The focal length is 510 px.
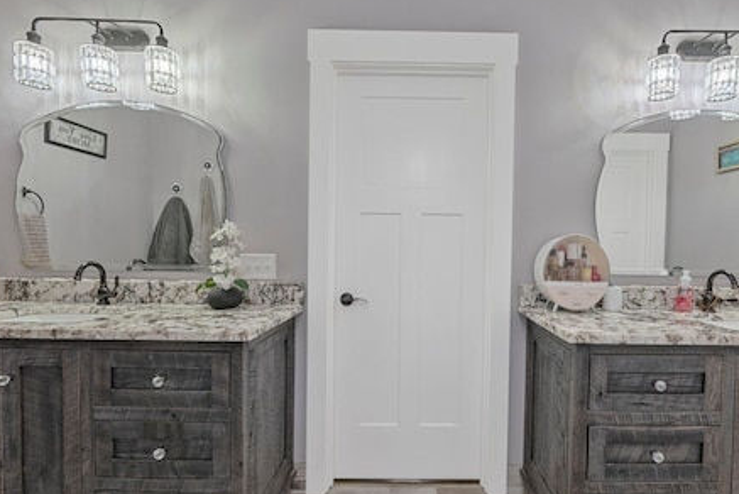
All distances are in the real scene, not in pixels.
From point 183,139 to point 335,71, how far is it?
32.7 inches

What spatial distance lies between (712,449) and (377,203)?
5.87 feet

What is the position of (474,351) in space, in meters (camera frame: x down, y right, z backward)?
(0.54, 0.56, -2.63)

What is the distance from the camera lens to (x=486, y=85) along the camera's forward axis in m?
2.61

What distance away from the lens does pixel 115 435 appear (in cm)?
191

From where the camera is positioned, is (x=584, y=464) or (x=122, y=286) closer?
(x=584, y=464)

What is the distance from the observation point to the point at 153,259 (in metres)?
2.68

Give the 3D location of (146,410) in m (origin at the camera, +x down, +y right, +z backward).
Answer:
(0.58, -0.79, -1.90)

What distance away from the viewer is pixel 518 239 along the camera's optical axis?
255 centimetres

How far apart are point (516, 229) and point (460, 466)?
128cm

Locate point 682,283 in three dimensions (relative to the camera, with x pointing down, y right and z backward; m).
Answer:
(0.18, 1.52, -2.36)

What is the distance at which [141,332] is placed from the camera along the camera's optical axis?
1873 mm

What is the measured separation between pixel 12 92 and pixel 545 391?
2.97m

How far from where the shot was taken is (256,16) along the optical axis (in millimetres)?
2632

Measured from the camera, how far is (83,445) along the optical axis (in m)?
1.91

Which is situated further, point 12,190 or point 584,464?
point 12,190

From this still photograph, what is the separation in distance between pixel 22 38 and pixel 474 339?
8.97ft

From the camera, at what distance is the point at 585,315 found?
221 centimetres

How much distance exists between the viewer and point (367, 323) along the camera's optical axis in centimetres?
269

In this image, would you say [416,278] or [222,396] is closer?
[222,396]

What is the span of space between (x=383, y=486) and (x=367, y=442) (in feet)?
0.76
